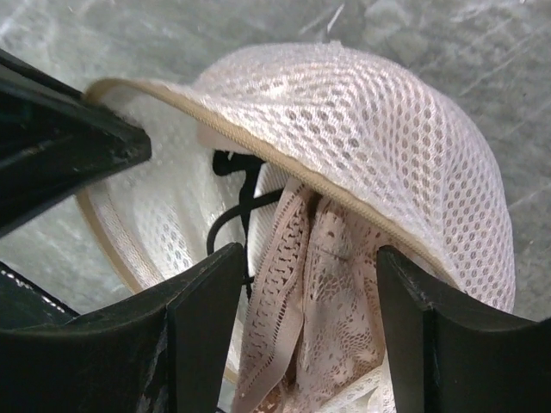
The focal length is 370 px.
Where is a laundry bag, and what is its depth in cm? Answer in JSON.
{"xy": [377, 175], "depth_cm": 11.8}
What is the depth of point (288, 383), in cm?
14.2
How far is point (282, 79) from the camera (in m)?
0.128
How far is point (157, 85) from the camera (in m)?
0.117
